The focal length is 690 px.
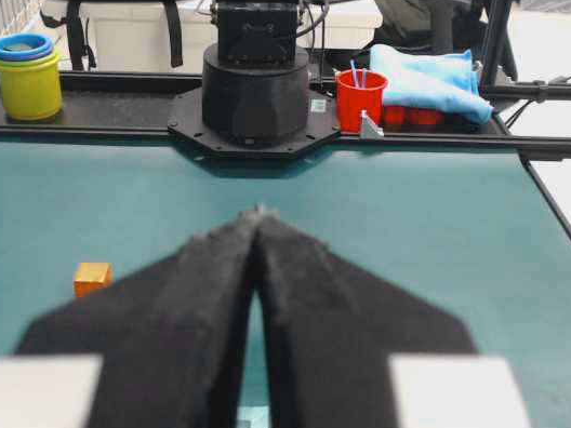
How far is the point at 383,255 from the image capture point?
2.044 ft

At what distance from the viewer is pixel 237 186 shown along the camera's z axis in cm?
71.7

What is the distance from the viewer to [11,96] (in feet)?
2.63

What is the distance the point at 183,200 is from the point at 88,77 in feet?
1.07

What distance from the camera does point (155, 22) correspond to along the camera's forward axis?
1.23m

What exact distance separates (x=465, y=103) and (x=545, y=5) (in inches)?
124.88

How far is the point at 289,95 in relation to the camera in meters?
0.71

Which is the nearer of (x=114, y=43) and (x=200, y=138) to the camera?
(x=200, y=138)

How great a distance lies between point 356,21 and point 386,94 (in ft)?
1.58

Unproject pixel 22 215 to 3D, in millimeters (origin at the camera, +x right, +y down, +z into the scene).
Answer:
(-254, 2, 651)

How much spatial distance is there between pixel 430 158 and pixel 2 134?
50.0 centimetres

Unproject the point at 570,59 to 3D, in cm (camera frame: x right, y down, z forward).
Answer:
(106.1, -57.5, 260.3)

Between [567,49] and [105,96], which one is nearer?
[105,96]

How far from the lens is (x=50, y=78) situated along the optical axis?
2.653 feet

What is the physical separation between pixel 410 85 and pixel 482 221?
0.24 metres

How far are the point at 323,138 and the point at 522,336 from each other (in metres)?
0.33

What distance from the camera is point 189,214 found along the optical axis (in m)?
0.67

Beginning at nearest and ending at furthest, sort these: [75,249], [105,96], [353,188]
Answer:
[75,249], [353,188], [105,96]

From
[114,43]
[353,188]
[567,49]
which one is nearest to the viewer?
[353,188]

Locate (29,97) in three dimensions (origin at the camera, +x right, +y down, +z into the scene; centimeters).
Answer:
(-30.4, -13.8, 80.1)

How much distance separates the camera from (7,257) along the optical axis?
59.2 cm

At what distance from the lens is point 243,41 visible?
2.184ft
